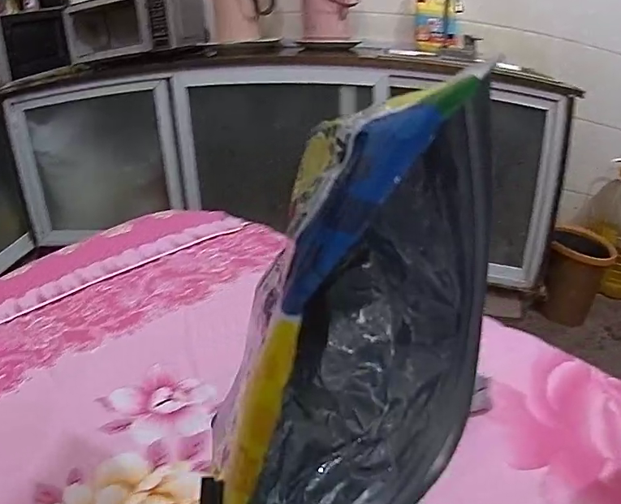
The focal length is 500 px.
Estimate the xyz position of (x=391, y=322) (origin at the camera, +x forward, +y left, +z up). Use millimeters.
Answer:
(116, -19, -16)

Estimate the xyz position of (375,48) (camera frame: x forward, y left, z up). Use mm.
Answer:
(1649, -248, 722)

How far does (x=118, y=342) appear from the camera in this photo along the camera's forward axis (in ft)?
1.564

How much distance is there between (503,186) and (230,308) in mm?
1079

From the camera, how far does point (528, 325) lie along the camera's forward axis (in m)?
1.500

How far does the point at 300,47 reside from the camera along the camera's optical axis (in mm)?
1577

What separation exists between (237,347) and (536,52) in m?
1.726

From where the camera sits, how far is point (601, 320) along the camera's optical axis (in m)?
1.551

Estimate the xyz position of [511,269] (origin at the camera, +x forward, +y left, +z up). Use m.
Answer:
(1.458, -0.622, -0.025)

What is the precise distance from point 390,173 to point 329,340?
4.5cm

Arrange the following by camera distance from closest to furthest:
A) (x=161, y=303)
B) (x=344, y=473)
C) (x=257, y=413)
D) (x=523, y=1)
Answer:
1. (x=257, y=413)
2. (x=344, y=473)
3. (x=161, y=303)
4. (x=523, y=1)

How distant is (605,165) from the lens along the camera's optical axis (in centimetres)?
174.8

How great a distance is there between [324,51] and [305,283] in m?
1.479

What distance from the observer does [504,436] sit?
38.3cm

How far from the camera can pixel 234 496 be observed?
0.088 metres

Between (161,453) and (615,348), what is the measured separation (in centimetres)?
155.3

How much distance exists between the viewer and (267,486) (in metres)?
0.111

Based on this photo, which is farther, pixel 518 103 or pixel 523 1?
pixel 523 1

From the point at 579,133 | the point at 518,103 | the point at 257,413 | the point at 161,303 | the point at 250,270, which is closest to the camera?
the point at 257,413

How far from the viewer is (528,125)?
1.262 meters

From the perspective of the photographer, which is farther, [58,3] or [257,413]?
[58,3]

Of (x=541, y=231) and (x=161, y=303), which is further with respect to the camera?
(x=541, y=231)

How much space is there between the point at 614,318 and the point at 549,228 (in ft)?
1.767
